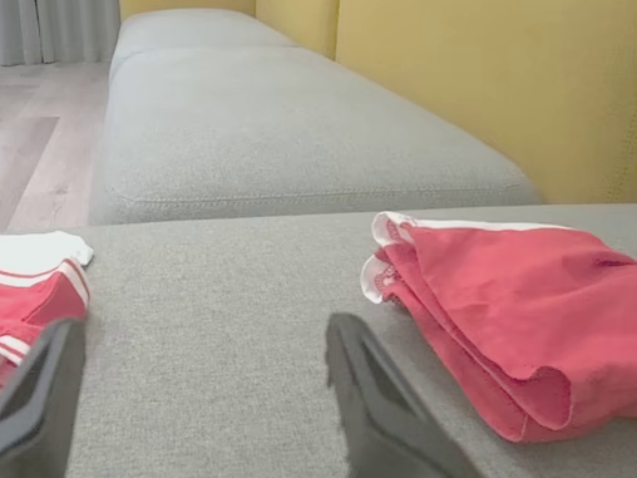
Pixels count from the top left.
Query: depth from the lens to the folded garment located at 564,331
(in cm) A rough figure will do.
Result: approximately 31 cm
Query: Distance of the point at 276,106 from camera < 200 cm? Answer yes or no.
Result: yes
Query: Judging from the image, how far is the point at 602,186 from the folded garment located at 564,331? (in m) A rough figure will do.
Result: approximately 0.56 m
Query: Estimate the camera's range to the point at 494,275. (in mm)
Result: approximately 342 mm
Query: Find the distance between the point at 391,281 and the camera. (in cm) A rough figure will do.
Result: approximately 35 cm
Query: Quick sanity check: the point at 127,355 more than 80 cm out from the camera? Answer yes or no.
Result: no
